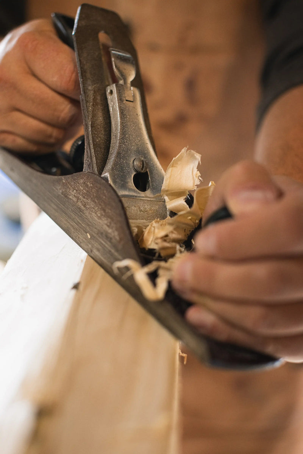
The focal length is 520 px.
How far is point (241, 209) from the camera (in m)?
0.258
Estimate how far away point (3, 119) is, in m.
0.471
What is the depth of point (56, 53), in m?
0.448
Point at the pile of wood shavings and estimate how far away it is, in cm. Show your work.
Position in the image: (169, 227)
Endpoints: (143, 293), (196, 153)
Apparent size = √((196 - 143)² + (293 - 153)²) = 150 px
True size ≈ 9.5 cm
Depth = focal length · true size / apparent size = 520 · 9.5 / 150 = 32.9 cm
